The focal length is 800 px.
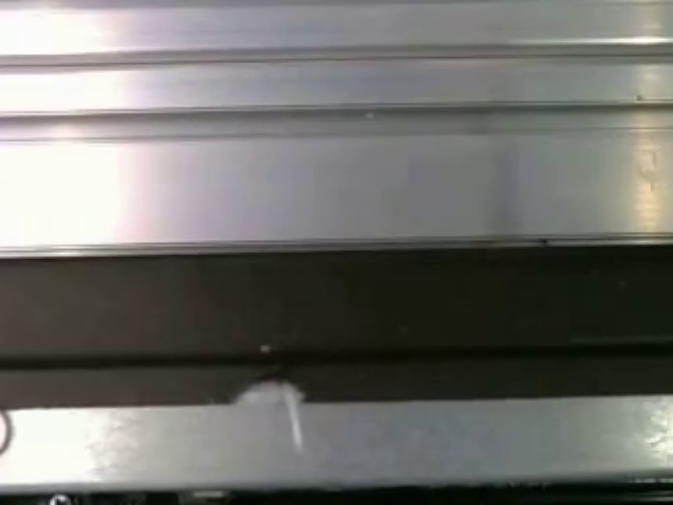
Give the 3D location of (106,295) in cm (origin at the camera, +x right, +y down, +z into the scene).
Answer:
(-1.8, 0.3, 6.2)

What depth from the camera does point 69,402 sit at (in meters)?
0.063

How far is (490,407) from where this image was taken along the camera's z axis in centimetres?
6.2

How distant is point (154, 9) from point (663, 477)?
0.708 feet

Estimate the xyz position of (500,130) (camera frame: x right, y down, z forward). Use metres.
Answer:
(0.049, -0.036, 0.236)

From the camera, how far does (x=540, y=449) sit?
0.202 ft

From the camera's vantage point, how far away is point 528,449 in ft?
0.202

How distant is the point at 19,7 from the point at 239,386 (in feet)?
0.709

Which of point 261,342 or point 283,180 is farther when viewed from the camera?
point 283,180

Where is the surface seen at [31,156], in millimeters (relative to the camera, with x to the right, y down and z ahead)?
(-89, -28, 238)

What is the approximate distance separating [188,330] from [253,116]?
0.602ft

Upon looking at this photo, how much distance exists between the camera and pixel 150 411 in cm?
6.2

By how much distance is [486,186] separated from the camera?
0.235m

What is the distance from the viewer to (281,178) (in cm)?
23.7

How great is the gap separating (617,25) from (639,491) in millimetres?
135

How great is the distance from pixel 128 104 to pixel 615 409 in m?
0.205

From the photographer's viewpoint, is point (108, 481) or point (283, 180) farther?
point (283, 180)

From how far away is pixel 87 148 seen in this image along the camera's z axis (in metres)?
0.239

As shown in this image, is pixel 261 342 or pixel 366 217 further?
pixel 366 217

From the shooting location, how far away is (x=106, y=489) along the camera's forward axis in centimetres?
6.3
